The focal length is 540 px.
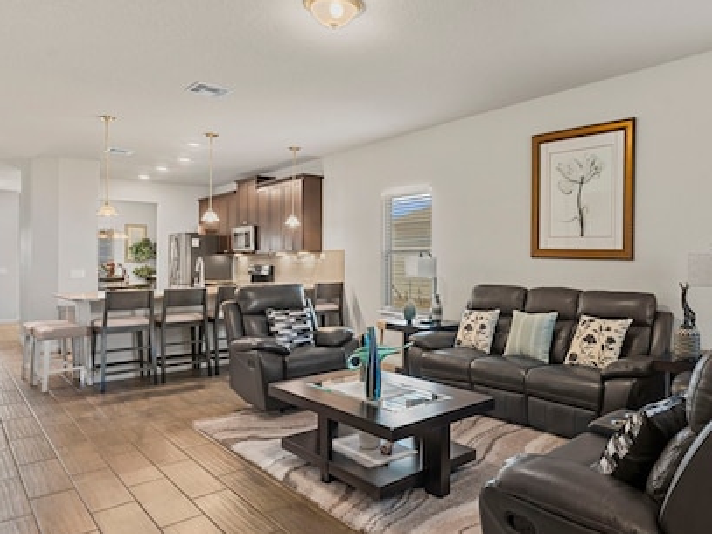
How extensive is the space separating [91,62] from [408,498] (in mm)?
3908

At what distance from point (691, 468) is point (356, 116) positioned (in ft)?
16.2

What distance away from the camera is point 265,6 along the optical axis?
3.32 metres

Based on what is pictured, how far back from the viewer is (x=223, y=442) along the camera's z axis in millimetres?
4124

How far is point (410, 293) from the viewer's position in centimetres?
670

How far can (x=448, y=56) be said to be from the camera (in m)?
3.99

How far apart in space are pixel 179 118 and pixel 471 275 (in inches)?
139

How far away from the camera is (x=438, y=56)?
401 cm

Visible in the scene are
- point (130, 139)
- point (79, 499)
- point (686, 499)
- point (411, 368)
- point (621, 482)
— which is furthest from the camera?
point (130, 139)

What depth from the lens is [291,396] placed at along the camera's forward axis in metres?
3.58

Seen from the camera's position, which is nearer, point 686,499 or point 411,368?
point 686,499

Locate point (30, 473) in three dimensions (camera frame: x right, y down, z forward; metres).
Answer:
(-2.01, 1.30, 3.74)

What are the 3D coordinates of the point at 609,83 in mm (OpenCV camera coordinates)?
(2184, -1582, 4332)

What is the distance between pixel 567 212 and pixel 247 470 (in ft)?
11.0

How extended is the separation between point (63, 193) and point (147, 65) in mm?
4805

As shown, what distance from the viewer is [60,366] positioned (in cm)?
696

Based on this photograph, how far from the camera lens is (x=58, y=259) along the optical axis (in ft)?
27.6

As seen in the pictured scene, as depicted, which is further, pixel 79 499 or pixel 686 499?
pixel 79 499

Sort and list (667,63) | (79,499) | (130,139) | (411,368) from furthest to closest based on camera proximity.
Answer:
(130,139) > (411,368) > (667,63) > (79,499)

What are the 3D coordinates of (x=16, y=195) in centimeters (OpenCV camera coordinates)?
(-698, -152, 1237)

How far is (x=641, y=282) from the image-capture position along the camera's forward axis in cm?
416

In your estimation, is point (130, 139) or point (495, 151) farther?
point (130, 139)

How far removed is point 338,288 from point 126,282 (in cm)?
542
